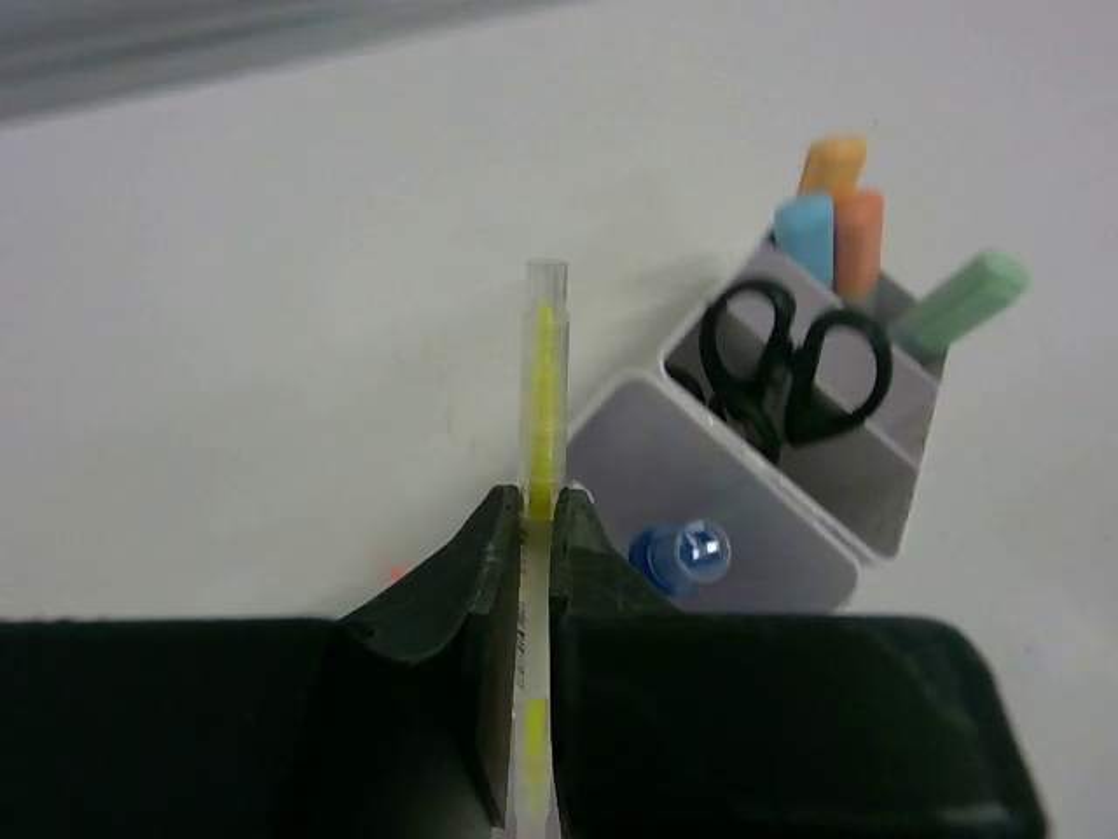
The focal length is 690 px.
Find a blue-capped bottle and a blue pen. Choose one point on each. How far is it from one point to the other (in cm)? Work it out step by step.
Blue-capped bottle: pixel (682, 558), depth ≈ 19.7 cm
Blue pen: pixel (806, 219), depth ≈ 26.2 cm
Gap across the image ≈ 13.2 cm
Depth gap = 26.2 - 19.7 = 6.5 cm
Straight-line distance = sqrt(gap across the image^2 + depth gap^2) = sqrt(13.2^2 + 6.5^2) = 14.7 cm
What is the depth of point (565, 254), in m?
0.360
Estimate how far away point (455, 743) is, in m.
0.066
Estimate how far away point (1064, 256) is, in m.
0.417
